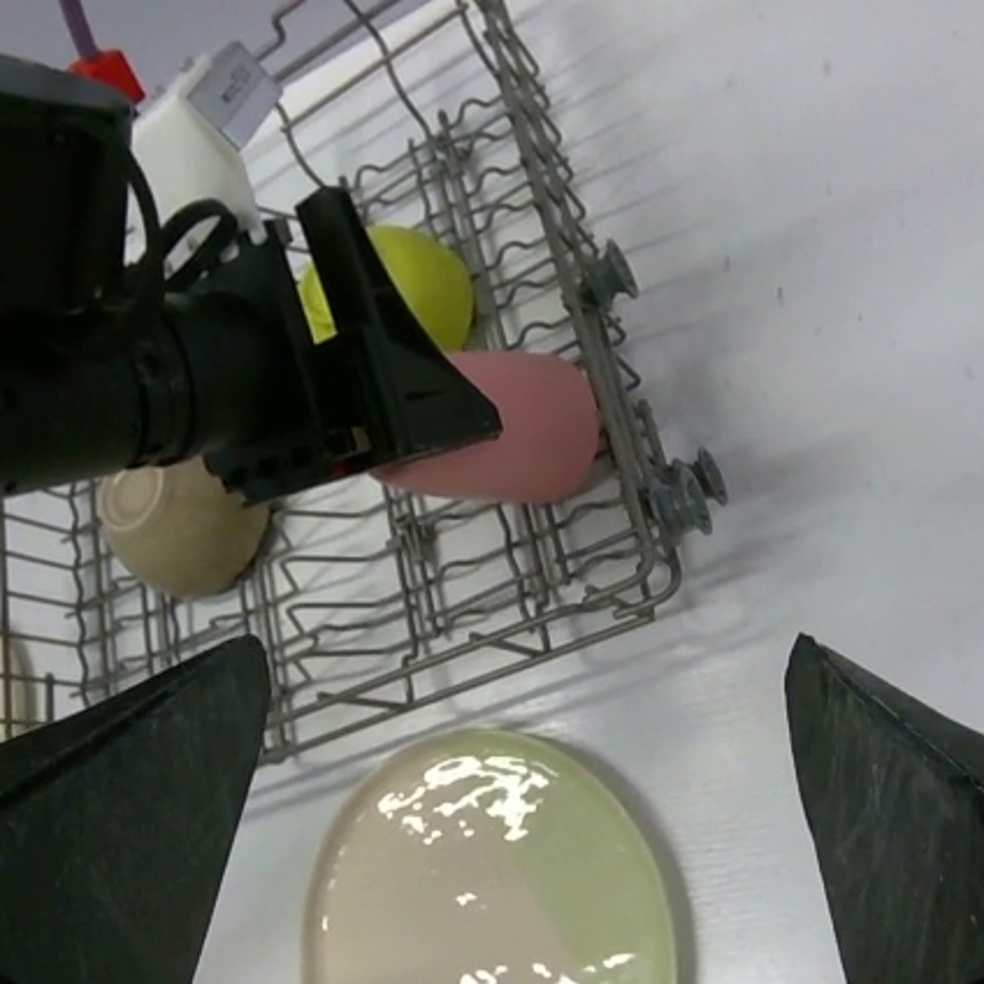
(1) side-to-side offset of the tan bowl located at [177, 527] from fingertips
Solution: 8.6 in left
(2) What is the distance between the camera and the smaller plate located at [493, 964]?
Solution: About 17.4 in
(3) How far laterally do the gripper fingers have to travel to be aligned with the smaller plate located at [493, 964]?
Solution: 1.0 in left
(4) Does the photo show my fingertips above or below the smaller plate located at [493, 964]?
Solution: Above
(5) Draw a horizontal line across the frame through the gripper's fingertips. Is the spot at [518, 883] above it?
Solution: No
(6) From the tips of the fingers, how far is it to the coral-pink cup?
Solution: About 11.5 in
